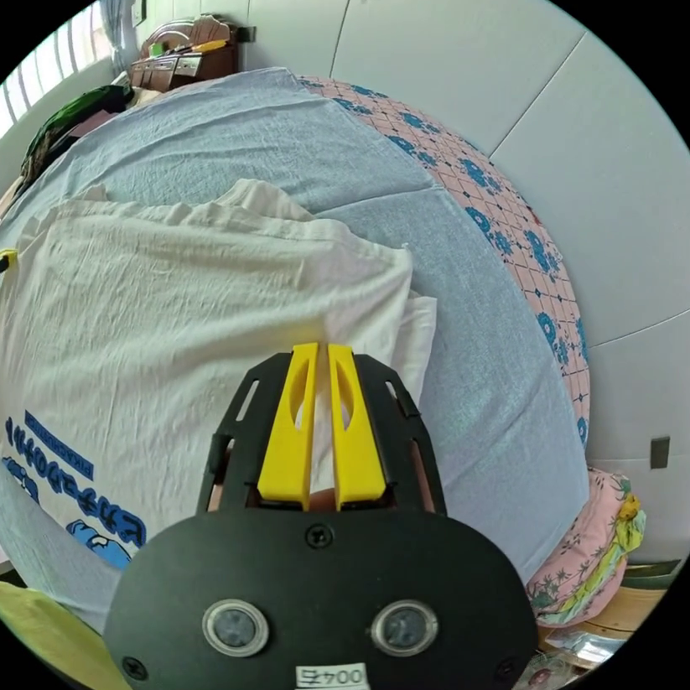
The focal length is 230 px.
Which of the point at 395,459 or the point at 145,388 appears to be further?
the point at 145,388

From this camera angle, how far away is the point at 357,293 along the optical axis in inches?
8.29

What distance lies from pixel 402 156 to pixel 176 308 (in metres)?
0.40

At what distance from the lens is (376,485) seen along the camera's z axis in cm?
5.9

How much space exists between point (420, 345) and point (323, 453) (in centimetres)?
12.8

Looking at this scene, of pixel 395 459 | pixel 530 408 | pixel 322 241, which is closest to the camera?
pixel 395 459

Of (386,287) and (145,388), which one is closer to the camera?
(145,388)

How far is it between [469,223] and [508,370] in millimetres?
216

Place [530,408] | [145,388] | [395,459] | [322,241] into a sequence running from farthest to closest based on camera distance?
[530,408] > [322,241] > [145,388] > [395,459]

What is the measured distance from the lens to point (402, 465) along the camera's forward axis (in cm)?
6.5

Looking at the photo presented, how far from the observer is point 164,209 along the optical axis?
0.20m

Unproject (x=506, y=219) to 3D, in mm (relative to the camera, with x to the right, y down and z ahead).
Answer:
(314, -244, 359)

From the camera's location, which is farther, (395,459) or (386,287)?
(386,287)

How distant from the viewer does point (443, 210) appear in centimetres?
30.0

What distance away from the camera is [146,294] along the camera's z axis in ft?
0.56

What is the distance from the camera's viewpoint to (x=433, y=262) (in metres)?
0.26

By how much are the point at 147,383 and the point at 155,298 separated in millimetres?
79

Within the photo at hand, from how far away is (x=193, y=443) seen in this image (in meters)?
0.15

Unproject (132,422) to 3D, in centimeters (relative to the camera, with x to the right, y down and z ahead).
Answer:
(-18.1, 6.4, 14.2)

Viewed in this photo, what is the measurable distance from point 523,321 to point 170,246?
44.1 centimetres

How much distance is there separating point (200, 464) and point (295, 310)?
5.92 inches

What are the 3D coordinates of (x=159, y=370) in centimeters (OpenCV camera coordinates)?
(-15.3, 2.0, 15.7)

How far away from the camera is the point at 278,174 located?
0.822 ft
